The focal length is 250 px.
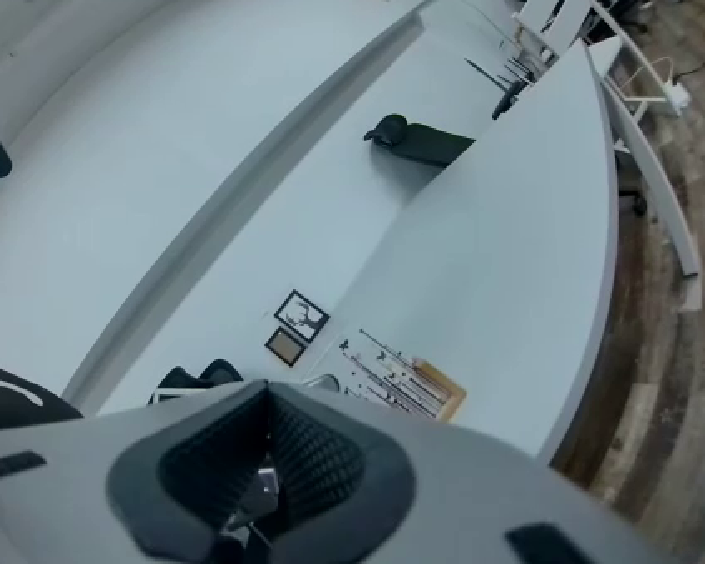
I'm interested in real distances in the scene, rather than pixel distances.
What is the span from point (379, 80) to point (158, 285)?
5.525 feet

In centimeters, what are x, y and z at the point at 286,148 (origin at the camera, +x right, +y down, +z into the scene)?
(-30.0, -66.3, 111.7)

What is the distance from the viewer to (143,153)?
0.796 metres

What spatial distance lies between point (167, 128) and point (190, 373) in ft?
3.792

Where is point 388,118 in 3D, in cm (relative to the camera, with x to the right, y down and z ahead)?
(22.1, -82.5, 117.8)

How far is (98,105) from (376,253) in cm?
169.8

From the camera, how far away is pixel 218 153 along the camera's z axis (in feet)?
2.940

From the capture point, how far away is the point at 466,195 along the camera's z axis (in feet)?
2.036

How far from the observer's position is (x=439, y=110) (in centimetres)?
138.0

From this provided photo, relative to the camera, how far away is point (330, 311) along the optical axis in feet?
3.574

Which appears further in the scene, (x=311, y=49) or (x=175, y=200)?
(x=311, y=49)

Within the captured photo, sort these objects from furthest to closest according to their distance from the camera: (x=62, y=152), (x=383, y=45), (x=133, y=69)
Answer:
(x=383, y=45), (x=133, y=69), (x=62, y=152)

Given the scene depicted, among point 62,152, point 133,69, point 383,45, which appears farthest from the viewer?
point 383,45

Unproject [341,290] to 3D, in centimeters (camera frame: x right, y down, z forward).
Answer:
(-4.6, 3.7, 111.5)

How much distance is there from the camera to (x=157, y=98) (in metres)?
0.823

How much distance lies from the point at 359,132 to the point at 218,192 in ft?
2.648

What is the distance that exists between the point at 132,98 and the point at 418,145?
1.496 meters

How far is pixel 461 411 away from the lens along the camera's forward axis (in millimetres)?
250

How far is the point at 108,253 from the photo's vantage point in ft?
2.385

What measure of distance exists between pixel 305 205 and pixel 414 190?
573 millimetres

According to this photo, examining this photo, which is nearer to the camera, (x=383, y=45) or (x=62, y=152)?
(x=62, y=152)

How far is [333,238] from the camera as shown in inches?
44.53

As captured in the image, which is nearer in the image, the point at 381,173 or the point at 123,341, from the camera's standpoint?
the point at 123,341
